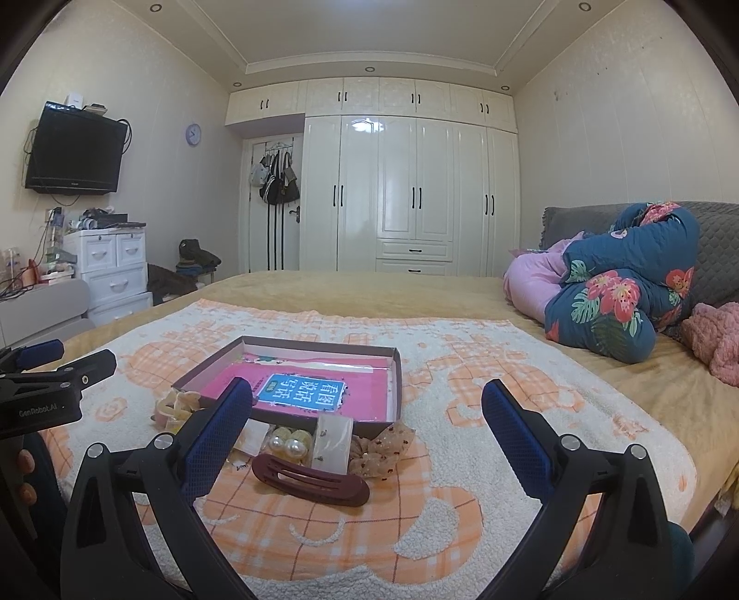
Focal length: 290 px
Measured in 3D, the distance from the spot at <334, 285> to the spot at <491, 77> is 293.3cm.
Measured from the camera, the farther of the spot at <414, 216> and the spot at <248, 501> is the spot at <414, 216>.
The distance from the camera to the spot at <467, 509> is 19.2cm.
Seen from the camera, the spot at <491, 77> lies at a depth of 212.7cm.
